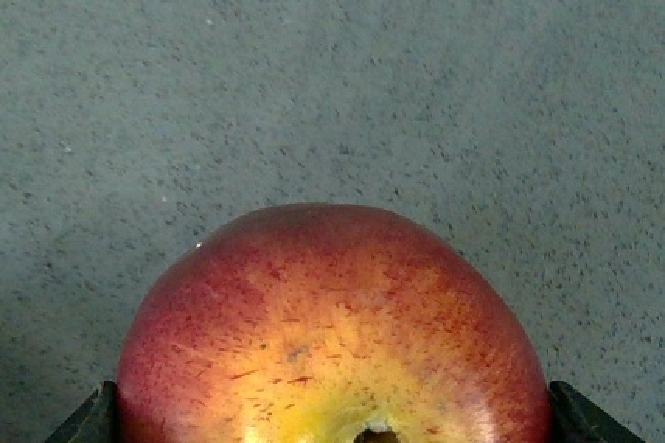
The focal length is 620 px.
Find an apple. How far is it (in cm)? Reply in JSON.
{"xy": [334, 398], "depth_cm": 8.4}
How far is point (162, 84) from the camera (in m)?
0.299
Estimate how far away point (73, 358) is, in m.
0.235
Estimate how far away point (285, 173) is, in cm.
28.4
